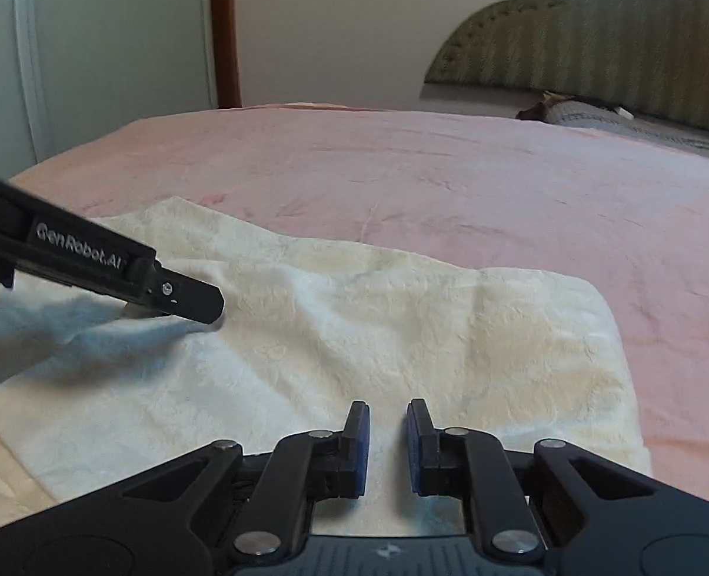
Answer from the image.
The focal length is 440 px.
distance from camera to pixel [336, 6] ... 1286 mm.
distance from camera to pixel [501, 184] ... 389 mm.
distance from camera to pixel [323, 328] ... 197 mm.
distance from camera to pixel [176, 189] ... 415 mm.
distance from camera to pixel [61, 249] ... 117 mm.
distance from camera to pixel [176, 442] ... 158 mm.
